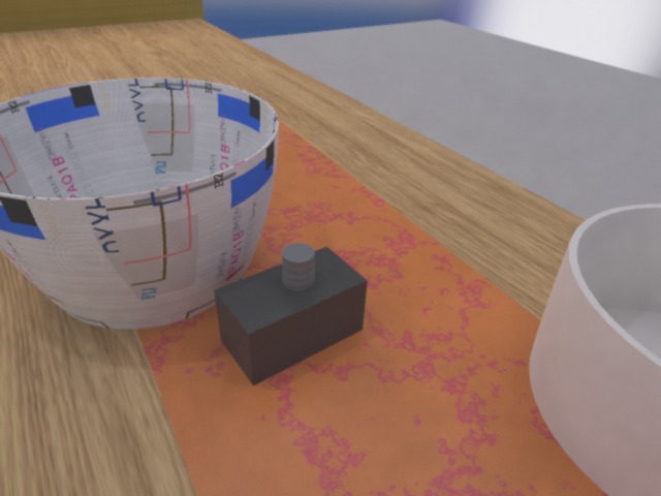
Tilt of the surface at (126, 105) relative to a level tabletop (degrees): 83
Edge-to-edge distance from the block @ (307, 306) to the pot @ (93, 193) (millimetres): 15
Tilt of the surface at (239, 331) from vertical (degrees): 1
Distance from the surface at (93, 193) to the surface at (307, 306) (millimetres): 220
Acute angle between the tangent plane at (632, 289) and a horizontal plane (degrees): 88
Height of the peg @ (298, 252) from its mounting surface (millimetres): 20
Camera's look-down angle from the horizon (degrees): 36
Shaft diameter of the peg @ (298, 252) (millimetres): 18
